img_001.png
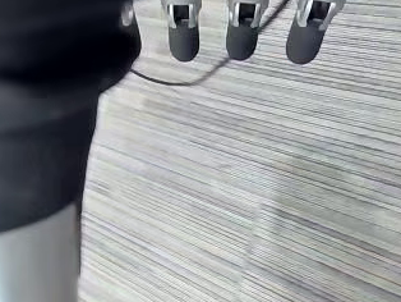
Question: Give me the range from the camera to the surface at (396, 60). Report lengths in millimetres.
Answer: about 555 mm

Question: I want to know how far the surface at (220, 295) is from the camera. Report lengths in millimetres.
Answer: about 642 mm

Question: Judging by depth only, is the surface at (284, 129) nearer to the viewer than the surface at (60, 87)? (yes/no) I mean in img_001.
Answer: no

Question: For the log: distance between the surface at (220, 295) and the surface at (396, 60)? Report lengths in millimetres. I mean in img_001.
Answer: about 442 mm

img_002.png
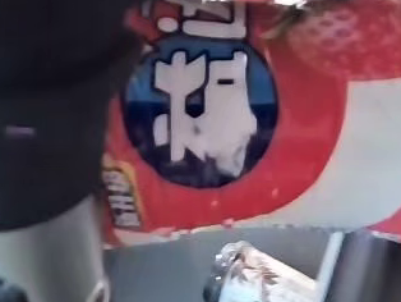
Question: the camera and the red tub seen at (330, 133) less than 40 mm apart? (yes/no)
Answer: no

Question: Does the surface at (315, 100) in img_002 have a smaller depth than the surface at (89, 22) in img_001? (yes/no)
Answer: no

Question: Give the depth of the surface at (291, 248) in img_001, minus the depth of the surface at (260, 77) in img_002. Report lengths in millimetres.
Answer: 507 mm

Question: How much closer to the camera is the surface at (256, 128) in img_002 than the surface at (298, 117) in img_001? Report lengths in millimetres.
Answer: 506 mm

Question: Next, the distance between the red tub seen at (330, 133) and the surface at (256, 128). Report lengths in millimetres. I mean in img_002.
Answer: about 18 mm

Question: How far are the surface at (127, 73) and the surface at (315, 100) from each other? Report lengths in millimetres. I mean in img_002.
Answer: about 49 mm

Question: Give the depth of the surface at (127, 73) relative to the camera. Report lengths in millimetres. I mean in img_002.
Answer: about 63 mm

